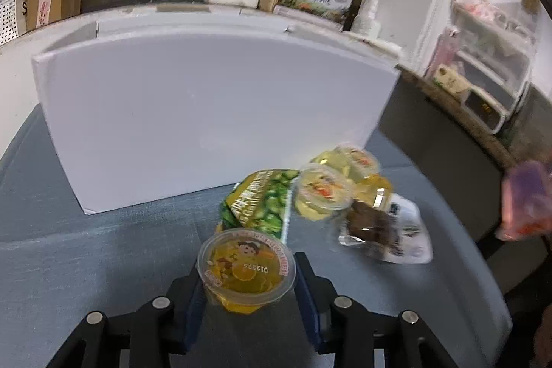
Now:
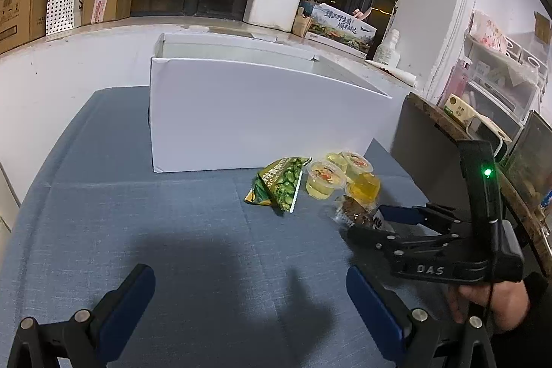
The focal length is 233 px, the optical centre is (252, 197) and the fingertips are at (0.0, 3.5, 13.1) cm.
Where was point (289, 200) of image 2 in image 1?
[275, 243]
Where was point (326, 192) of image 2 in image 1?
[326, 212]
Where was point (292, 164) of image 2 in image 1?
[275, 183]
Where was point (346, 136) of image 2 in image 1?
[344, 125]
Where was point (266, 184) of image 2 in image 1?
[238, 219]
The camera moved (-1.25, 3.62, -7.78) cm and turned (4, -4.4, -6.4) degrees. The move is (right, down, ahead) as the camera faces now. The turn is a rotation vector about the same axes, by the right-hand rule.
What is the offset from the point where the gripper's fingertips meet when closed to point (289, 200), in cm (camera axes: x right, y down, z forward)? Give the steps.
Same point in image 1: (275, 243)
Lens distortion: small
Corrected for the turn = (275, 243) rotated by (-4, 4.4, 6.4) degrees = (287, 264)
Parallax in y = 264 - 200 = 64 px
Pixels from centre = 264 - 197 = 67 px
Depth = (focal length * move down - pixels from centre * move ahead) / parallax = (233 * 3.62 - 67 * (-7.78)) / 64 = (843.46 - (-521.26)) / 64 = 1364.72 / 64 = 21.3 cm
Right of the camera = (x - centre x) * depth / focal length = (289 - 252) * 21.3 / 233 = 3.4 cm
Down from the camera = (y - centre y) * depth / focal length = (200 - 197) * 21.3 / 233 = 0.3 cm
From the fingertips = (right, down, depth) - fingertips = (3.4, 0.3, 21.3) - (0.0, 3.5, 13.1) = (3.4, -3.2, 8.2) cm
Between the fingers? no
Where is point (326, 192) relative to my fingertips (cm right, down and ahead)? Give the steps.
Same point in image 1: (326, 212)
Lens distortion: small
Corrected for the turn = (326, 212) rotated by (-4, 4.4, 6.4) degrees = (344, 239)
Parallax in y = 239 - 192 = 47 px
Pixels from centre = 239 - 197 = 42 px
Depth = (focal length * move down - pixels from centre * move ahead) / parallax = (233 * 3.62 - 42 * (-7.78)) / 47 = (843.46 - (-326.76)) / 47 = 1170.22 / 47 = 24.9 cm
Right of the camera ≈ 8.2 cm
Down from the camera ≈ -0.6 cm
From the fingertips = (right, down, depth) - fingertips = (8.2, -0.6, 24.9) - (0.0, 3.5, 13.1) = (8.2, -4.1, 11.8) cm
Between the fingers? no
